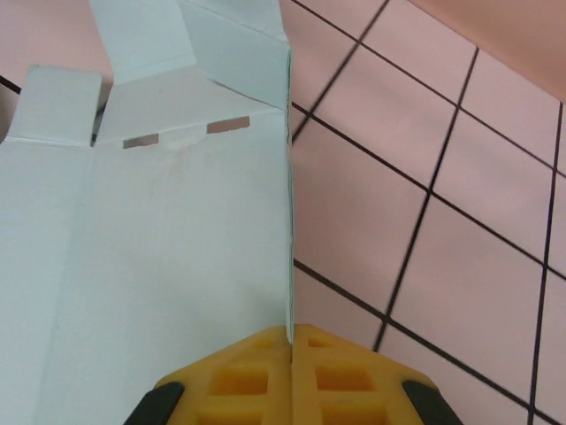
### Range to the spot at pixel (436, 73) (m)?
0.304m

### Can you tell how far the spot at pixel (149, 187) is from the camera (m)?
0.162m

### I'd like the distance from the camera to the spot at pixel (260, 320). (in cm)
12.6cm

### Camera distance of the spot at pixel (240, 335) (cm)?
12.8cm

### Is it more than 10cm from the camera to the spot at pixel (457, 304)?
yep

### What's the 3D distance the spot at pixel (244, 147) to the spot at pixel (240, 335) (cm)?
8.0cm

